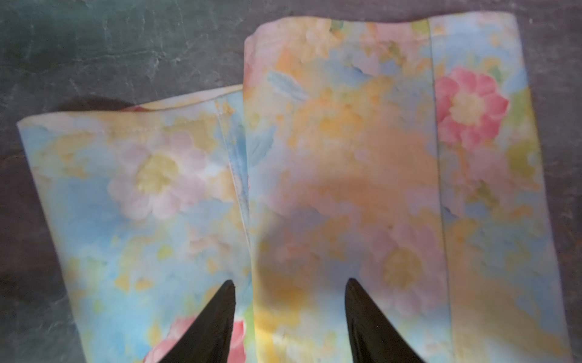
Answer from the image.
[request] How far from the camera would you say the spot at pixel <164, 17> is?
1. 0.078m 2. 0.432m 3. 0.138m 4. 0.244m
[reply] 3
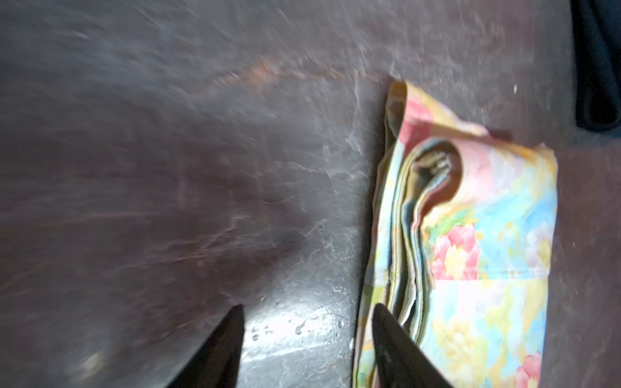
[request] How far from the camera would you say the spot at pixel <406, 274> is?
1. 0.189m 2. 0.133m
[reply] 2
